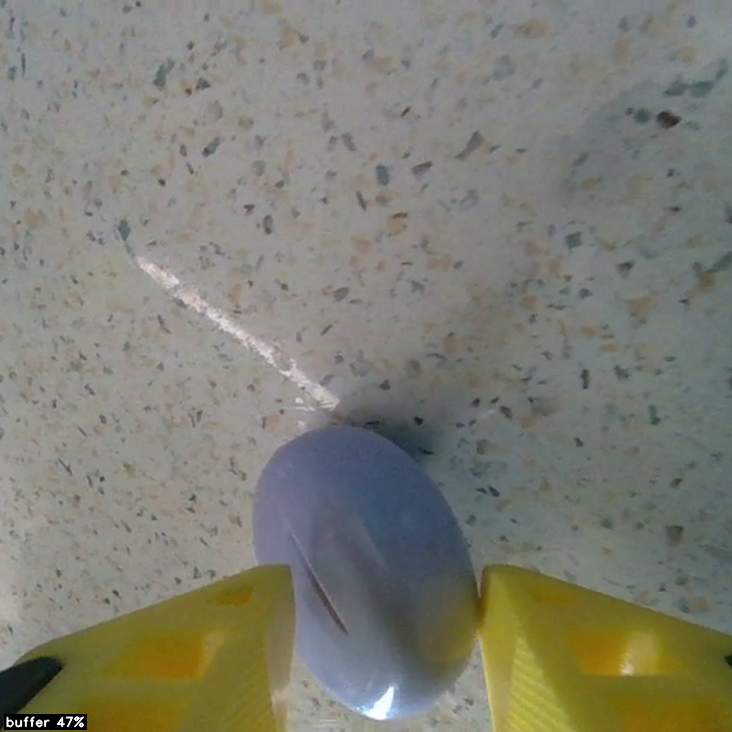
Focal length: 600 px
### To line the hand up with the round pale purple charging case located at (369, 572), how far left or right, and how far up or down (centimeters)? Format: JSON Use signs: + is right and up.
{"right_cm": -0.2, "up_cm": 1.0}

